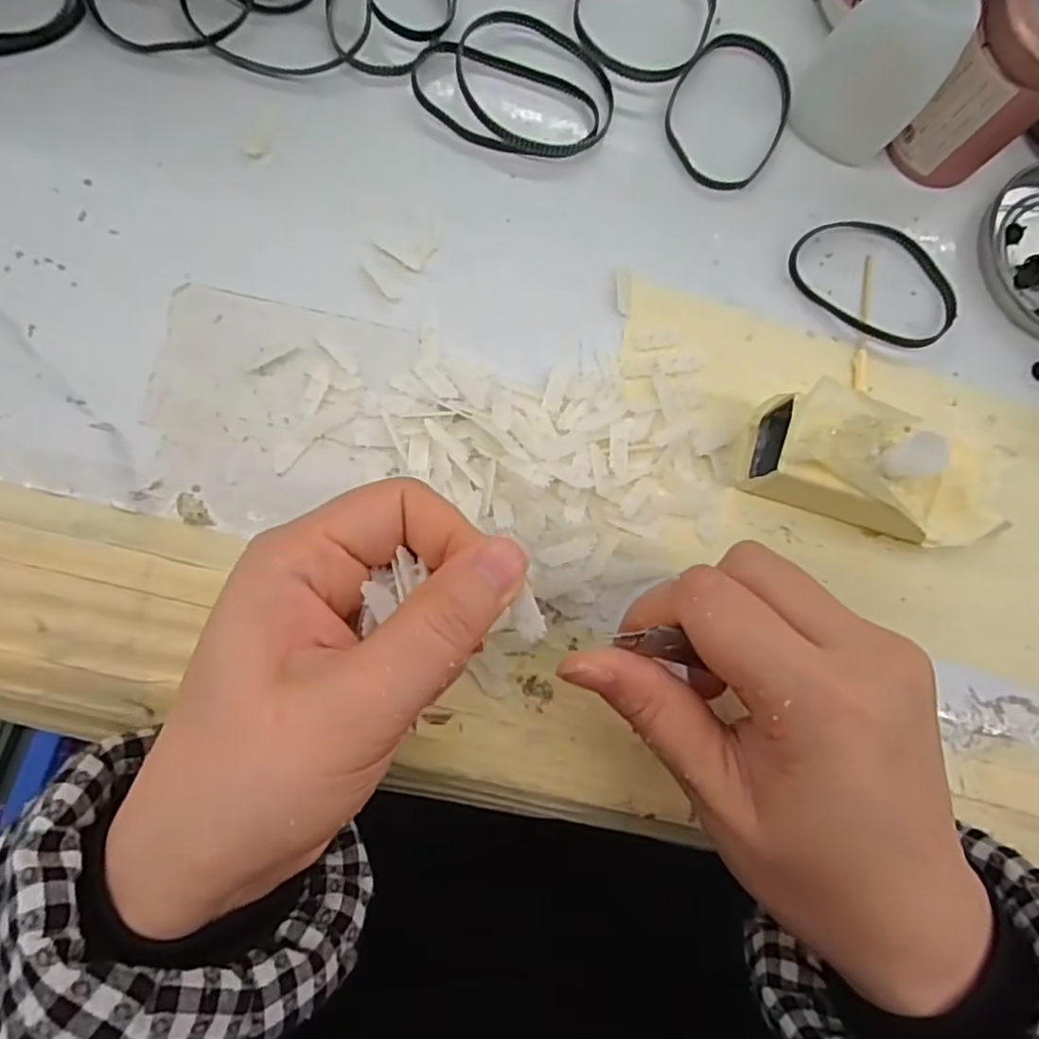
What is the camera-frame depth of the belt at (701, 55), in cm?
27.5
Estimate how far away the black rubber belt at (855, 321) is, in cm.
27.3
